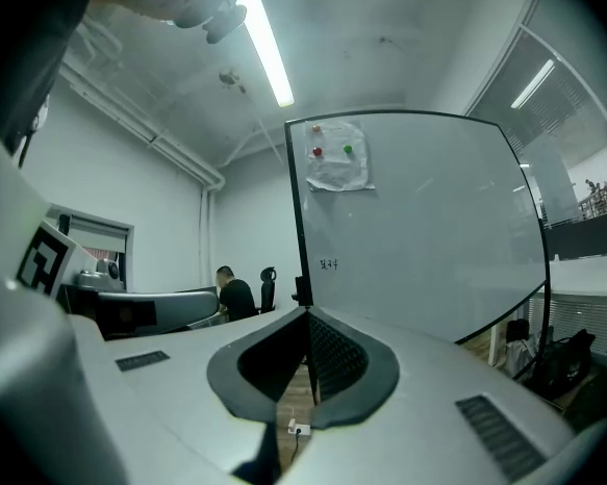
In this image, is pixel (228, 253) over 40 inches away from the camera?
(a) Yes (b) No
(a)

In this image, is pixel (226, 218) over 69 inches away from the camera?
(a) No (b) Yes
(b)

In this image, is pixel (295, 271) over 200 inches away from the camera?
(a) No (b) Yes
(a)

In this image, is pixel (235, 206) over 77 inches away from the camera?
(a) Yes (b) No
(a)

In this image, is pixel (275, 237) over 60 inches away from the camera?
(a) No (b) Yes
(b)

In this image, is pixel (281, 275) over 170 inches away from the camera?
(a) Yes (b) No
(b)

